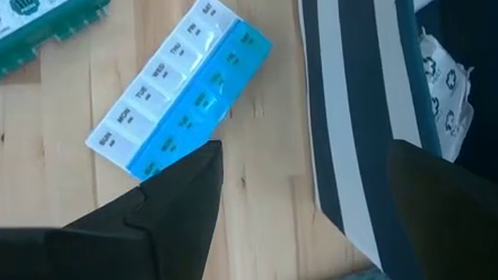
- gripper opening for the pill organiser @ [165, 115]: 8.9 centimetres
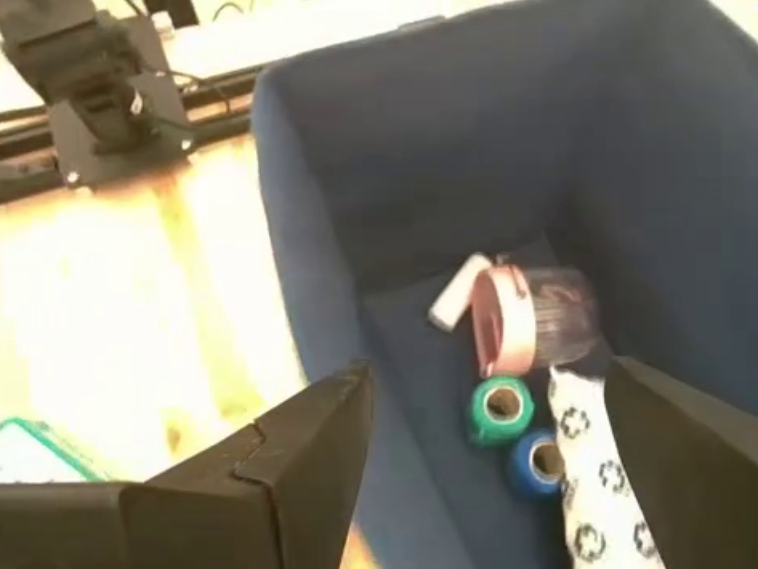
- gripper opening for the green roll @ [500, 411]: 4.8 centimetres
